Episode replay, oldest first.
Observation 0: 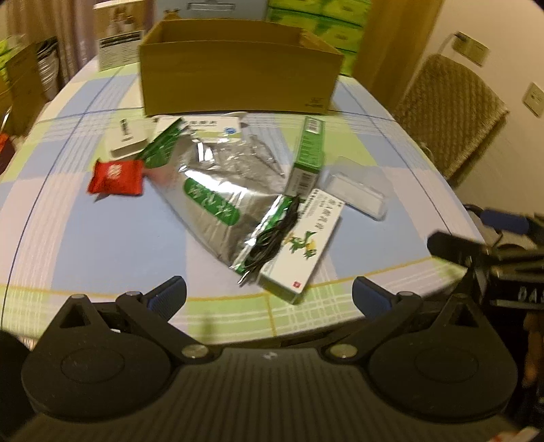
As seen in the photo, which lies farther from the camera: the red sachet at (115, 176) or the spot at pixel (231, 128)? the spot at pixel (231, 128)
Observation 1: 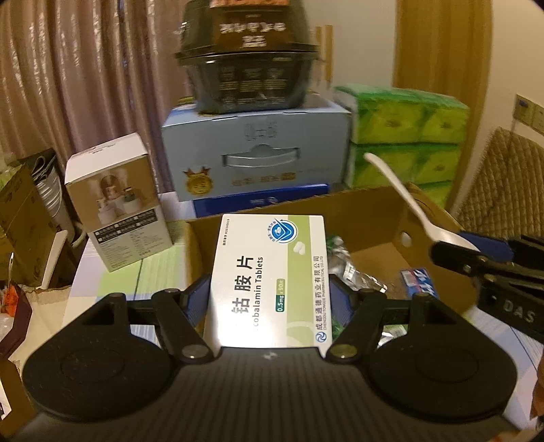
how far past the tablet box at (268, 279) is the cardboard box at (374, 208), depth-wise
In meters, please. 0.252 m
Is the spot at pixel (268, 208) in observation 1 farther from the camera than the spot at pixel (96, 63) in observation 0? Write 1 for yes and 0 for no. 0
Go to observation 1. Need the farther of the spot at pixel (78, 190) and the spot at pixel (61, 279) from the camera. the spot at pixel (61, 279)
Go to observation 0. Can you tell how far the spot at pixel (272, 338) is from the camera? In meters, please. 0.205 m
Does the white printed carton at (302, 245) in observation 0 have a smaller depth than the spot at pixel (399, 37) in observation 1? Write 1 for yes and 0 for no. 1
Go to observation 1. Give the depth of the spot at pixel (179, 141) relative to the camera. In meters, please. 0.327 m
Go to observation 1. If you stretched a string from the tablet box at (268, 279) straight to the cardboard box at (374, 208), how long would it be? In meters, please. 0.300 m
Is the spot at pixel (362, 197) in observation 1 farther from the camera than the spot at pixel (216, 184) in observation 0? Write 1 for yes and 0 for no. 1
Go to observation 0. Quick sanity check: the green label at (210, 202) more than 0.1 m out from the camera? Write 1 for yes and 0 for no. 1
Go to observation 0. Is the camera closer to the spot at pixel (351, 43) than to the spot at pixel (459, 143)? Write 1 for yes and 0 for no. 1
